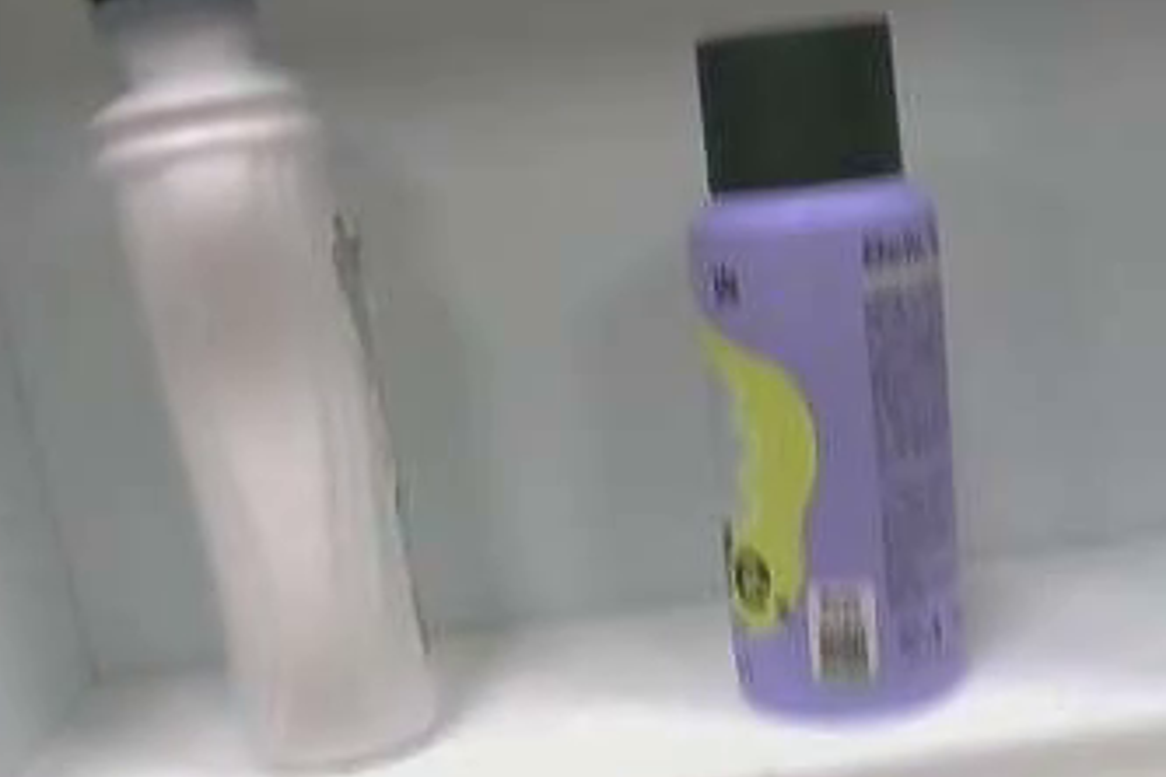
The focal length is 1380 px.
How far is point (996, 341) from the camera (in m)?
0.315
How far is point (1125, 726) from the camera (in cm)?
24.7
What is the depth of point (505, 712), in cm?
27.4
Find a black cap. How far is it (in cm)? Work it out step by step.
Location: (803, 103)
Opposite edges: (701, 116), (893, 95)
Span in pixels = √((893 − 701)² + (116 − 95)²) = 193 px
True span ≈ 3.3 cm
Depth = focal length × true span / span in pixels = 1380 × 3.3 / 193 = 23.6 cm
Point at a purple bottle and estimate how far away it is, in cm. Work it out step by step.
Location: (810, 243)
Opposite edges: (796, 28), (853, 711)
Span in pixels = √((853 − 796)² + (711 − 28)²) = 685 px
True span ≈ 11.8 cm
Depth = focal length × true span / span in pixels = 1380 × 11.8 / 685 = 23.8 cm
